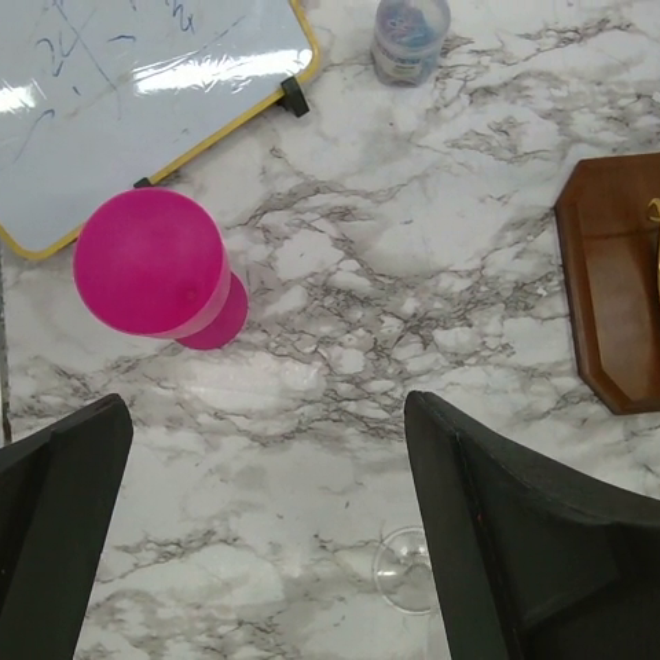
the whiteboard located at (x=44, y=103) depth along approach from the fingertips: 31.1 cm
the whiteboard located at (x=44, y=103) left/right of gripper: Left
